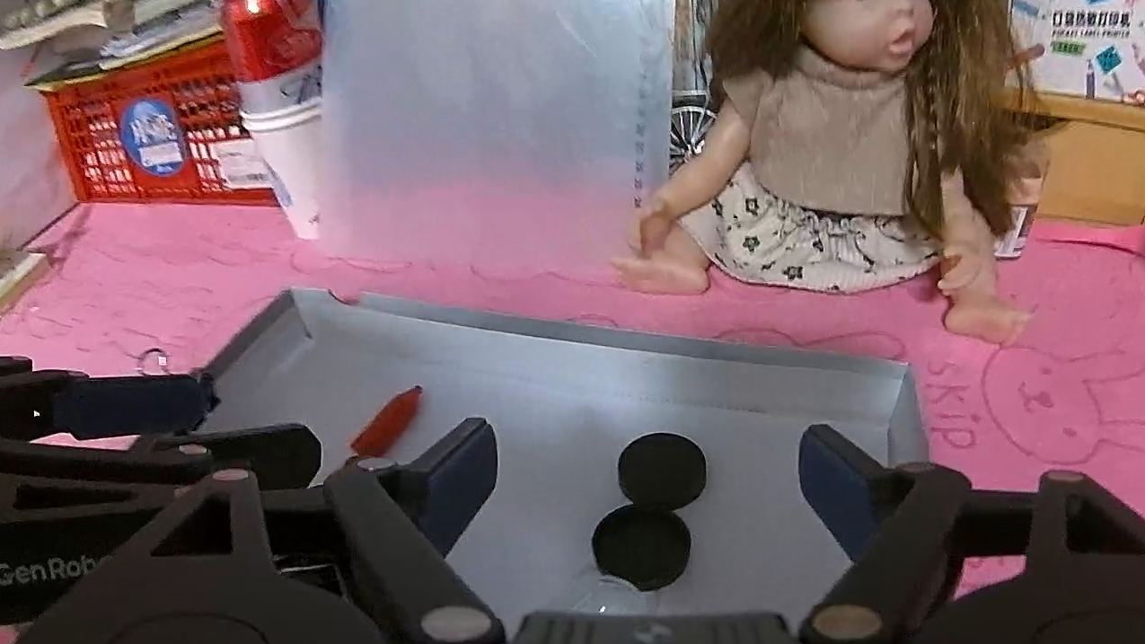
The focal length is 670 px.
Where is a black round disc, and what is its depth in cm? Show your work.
Location: (659, 470)
Opposite edges: (618, 471), (706, 471)
Apparent span = 706 - 618 = 88 px
True span ≈ 3.3 cm
Distance = focal length * true span / apparent span = 670 * 3.3 / 88 = 25.1 cm
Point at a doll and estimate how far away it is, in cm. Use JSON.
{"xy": [858, 158], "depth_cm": 33.1}
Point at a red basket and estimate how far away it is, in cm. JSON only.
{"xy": [155, 129], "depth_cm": 47.9}
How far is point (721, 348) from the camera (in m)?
0.268
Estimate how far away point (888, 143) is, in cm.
32.2
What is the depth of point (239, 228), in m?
0.449
